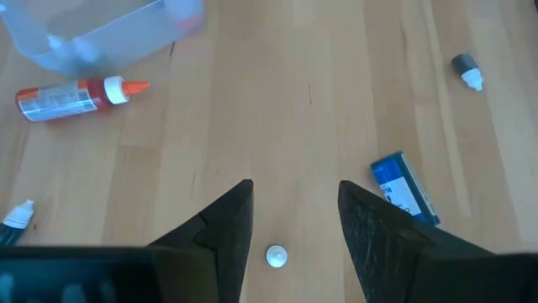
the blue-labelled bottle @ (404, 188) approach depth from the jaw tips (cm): 13.3
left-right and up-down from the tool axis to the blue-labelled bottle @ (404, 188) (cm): right 11.8; down 6.7
